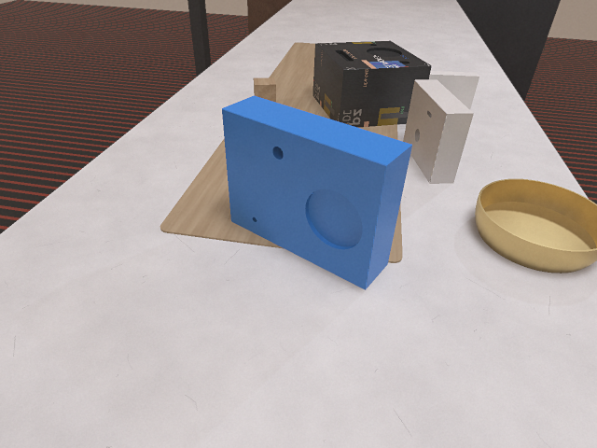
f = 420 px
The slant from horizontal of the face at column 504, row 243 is 81 degrees.
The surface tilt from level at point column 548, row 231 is 0 degrees.
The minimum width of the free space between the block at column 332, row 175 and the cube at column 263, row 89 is 253 millimeters.
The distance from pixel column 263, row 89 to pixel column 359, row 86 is 146 millimeters.
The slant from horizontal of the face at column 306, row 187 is 90 degrees.
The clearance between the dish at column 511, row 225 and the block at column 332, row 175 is 90 millimeters.
